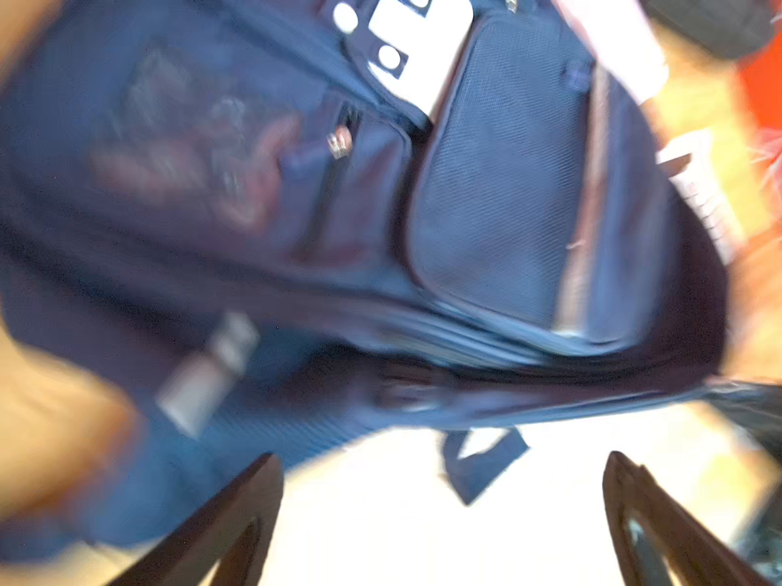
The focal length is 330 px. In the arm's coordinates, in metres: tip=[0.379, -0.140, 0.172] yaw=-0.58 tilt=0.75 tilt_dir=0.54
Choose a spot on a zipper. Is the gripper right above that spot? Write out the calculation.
Zipper: pixel (350, 118)
Spot straight below the gripper: (354, 401)
Offset right in the image ≈ -0.019 m
Offset up in the image ≈ 0.163 m
Image right, in the arm's axes = (cos(yaw), sin(yaw)) = (cos(-0.58), sin(-0.58)) = (0.836, -0.548)
Image up, in the arm's axes = (-sin(yaw), cos(yaw)) = (0.548, 0.836)
Move = offset right × image right + offset up × image up = -0.019 × (0.836, -0.548) + 0.163 × (0.548, 0.836) = (0.073, 0.147) m
Target = tip + move = (0.379, -0.140) + (0.073, 0.147) = (0.452, 0.007) m
Distance to move = √(0.073² + 0.147²) = 0.164 m
Lined up (within 0.02 m)? 0.164 ≥ 0.02, so no
